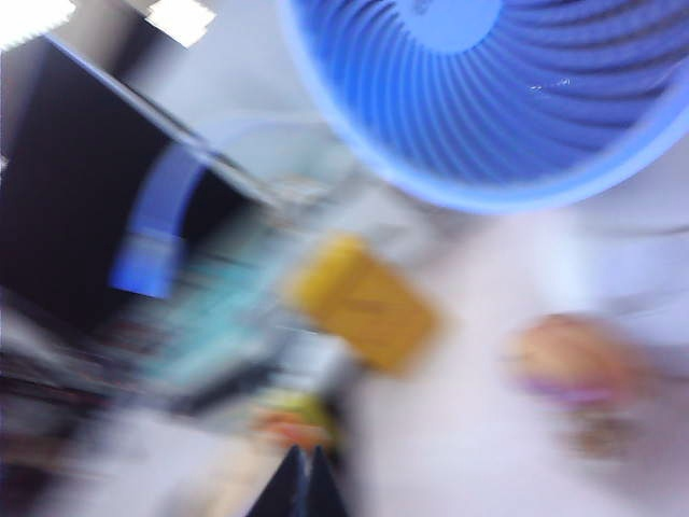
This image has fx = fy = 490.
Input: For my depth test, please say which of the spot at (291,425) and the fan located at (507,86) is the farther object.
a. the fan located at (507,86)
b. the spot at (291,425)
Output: b
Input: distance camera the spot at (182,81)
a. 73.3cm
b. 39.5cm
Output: a
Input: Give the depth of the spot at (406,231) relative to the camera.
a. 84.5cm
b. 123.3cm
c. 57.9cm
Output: c
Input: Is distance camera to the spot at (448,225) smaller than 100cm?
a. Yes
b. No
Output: a
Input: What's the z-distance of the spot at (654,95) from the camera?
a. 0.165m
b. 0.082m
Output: a
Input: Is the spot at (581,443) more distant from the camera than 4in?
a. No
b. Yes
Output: b
